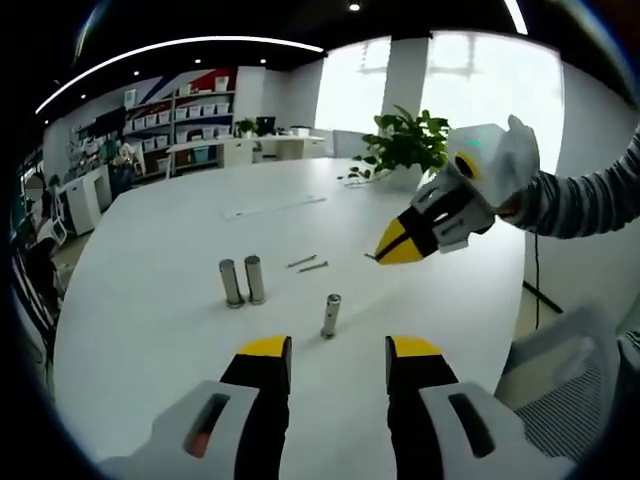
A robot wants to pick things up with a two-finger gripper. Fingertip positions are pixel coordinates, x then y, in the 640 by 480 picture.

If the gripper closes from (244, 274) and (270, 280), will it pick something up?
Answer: Yes

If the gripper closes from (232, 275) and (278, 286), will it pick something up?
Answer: No

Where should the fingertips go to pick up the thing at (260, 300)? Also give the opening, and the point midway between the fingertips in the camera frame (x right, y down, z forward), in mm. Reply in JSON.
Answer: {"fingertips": [[244, 276], [266, 282]], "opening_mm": 31, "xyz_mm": [-97, 43, 249]}

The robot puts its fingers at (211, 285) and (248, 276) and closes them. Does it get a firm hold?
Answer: No

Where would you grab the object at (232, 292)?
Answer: [[216, 287], [239, 274]]

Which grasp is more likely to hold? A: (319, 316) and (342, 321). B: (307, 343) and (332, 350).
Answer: A

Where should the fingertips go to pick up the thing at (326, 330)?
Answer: [[314, 309], [349, 323]]

